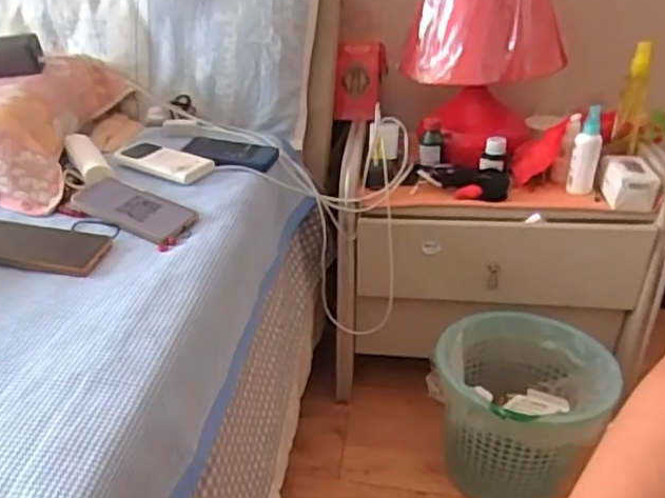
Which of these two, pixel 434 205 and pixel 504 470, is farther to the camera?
pixel 434 205

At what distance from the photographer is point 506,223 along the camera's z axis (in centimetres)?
100.6

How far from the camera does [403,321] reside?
109.7 cm

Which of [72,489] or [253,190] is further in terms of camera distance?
[253,190]

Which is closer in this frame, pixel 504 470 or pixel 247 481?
pixel 247 481

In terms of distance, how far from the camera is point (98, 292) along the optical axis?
0.640 meters

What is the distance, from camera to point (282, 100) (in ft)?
3.497

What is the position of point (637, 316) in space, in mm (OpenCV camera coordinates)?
(475, 109, 1047)

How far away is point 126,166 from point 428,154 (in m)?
0.516

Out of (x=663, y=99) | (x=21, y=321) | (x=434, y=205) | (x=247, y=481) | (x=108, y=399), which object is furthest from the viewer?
(x=663, y=99)

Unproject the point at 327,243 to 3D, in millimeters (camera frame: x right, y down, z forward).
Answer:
(-14, -8, 1119)

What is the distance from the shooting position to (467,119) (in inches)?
45.40

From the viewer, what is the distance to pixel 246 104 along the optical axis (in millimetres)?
1068

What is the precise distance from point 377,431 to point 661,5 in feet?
2.929

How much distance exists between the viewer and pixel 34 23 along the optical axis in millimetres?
1145

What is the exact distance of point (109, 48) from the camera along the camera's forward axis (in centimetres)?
107.0

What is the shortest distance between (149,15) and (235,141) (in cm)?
30.2

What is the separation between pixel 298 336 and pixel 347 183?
298 mm

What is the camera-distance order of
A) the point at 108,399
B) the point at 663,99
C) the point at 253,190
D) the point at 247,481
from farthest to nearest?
the point at 663,99 → the point at 253,190 → the point at 247,481 → the point at 108,399

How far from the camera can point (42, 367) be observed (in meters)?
0.536

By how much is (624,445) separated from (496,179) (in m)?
0.742

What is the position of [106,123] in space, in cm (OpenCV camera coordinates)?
(-38.9, -21.6, 103.1)

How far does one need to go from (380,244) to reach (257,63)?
0.371 meters
